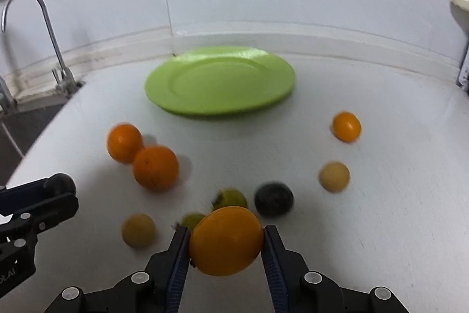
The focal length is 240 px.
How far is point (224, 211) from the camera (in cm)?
11.2
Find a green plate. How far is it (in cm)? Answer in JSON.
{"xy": [160, 86], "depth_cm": 32.5}
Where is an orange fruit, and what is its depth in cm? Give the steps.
Location: (225, 241)
Opposite edges: (193, 263), (258, 220)
Span in the image = √((258 − 193)² + (263 − 220)²) = 78 px
Physical span ≈ 3.6 cm
Distance = focal length × physical span / span in the image = 240 × 3.6 / 78 = 11.1 cm
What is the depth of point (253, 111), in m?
0.288
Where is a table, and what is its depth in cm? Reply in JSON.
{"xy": [397, 211], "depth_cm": 17.8}
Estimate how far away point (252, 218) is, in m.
0.111
